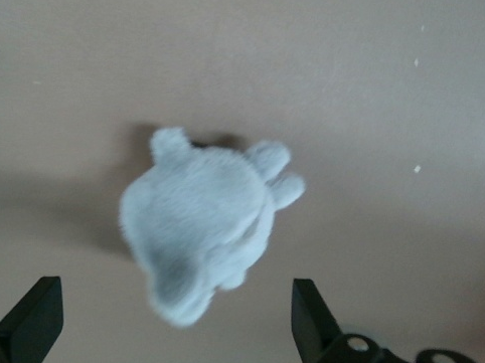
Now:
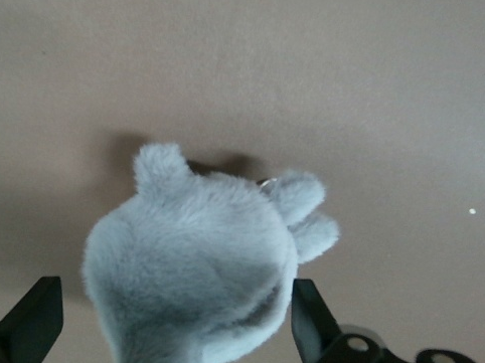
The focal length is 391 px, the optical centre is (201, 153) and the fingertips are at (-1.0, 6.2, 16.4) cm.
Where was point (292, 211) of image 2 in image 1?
[266, 169]
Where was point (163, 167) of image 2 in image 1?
[172, 144]
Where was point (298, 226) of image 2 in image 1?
[273, 182]
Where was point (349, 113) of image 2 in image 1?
[309, 97]
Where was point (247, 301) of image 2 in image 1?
[236, 227]
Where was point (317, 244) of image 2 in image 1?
[289, 195]
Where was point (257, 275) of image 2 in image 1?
[242, 211]
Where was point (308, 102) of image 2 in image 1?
[276, 91]
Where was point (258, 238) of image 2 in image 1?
[241, 187]
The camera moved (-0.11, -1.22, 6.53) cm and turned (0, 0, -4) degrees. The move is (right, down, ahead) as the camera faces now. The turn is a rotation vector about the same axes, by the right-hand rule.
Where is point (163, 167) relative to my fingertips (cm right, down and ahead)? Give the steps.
Match in image 1: (172, 144)
Lens distortion: small
Without the rotation = (172, 144) rotated by (0, 0, 4) degrees = (173, 142)
Disparity in y = 142 − 167 = -25 px
Pixels from centre = 142 − 153 = -11 px
Depth = (focal length × move down − pixels from centre × move ahead) ÷ disparity = (391 × (-1.22) − (-11) × 6.53) ÷ (-25) = (-477.02 − (-71.83)) ÷ (-25) = -405.19 ÷ (-25) = 16.2 cm
Right of the camera = (x − centre x) × depth ÷ focal length = (163 − 201) × 16.2 ÷ 391 = -1.6 cm
Down from the camera = (y − centre y) × depth ÷ focal length = (167 − 153) × 16.2 ÷ 391 = 0.6 cm
Offset = (right, down, depth) − fingertips = (-1.6, 0.6, 16.2) − (-1.0, 6.2, 16.4) = (-0.6, -5.6, -0.2) cm
Is that point where the fingertips would close? no
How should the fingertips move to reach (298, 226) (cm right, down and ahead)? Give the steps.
Match in image 1: (273, 182)
Lens distortion: small
Without the rotation = (273, 182) rotated by (0, 0, 4) degrees = (271, 187)
Disparity in y = 187 − 226 = -39 px
Pixels from centre = 187 − 153 = 34 px
Depth = (focal length × move down − pixels from centre × move ahead) ÷ disparity = (391 × (-1.22) − 34 × 6.53) ÷ (-39) = (-477.02 − 222.02) ÷ (-39) = -699.04 ÷ (-39) = 17.9 cm
Right of the camera = (x − centre x) × depth ÷ focal length = (298 − 201) × 17.9 ÷ 391 = 4.4 cm
Down from the camera = (y − centre y) × depth ÷ focal length = (226 − 153) × 17.9 ÷ 391 = 3.3 cm
Offset = (right, down, depth) − fingertips = (4.4, 3.3, 17.9) − (-1.0, 6.2, 16.4) = (5.4, -2.9, 1.5) cm
Is that point where the fingertips would close? no
